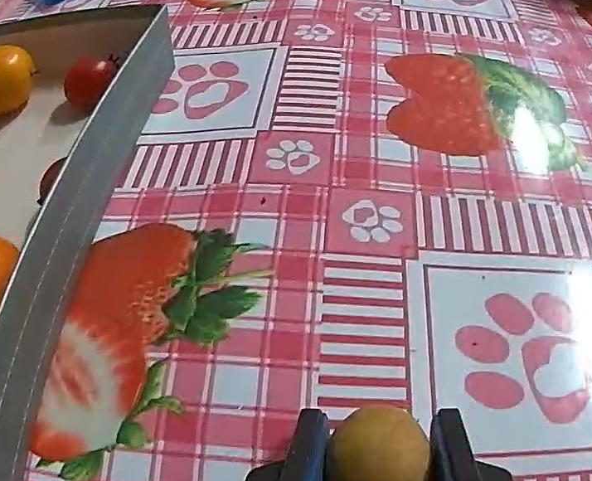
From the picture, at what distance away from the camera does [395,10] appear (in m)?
0.263

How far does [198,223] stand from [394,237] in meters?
0.066

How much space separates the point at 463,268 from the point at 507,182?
0.046 meters

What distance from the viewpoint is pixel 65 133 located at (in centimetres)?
20.4

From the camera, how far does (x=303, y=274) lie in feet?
0.513

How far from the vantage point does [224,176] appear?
184 millimetres

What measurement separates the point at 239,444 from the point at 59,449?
5.4cm

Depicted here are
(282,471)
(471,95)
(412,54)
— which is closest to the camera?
(282,471)

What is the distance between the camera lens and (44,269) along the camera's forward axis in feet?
0.446

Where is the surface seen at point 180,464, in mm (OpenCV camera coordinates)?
(-32, 57, 122)

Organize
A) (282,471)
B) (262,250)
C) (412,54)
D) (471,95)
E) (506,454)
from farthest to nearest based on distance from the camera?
1. (412,54)
2. (471,95)
3. (262,250)
4. (506,454)
5. (282,471)

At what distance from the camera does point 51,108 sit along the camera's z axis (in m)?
0.217

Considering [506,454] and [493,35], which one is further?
[493,35]

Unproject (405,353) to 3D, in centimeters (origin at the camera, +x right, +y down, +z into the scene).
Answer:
(3.0, 3.2, 13.9)

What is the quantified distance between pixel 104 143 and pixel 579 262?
170 millimetres

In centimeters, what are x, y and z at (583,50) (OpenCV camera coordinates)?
(15.8, -11.5, 24.4)

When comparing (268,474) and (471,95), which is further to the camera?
(471,95)

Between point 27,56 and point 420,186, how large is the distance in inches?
7.56

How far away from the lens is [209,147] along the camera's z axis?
0.195m

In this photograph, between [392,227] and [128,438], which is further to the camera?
[392,227]

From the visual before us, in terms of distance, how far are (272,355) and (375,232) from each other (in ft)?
0.177

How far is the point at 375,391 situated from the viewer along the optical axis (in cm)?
13.2

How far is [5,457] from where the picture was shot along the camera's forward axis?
0.112 meters
